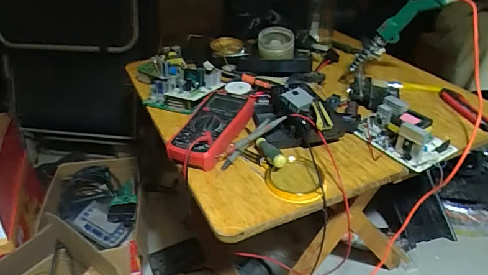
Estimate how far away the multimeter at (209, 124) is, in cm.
67.5
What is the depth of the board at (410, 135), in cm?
66.7
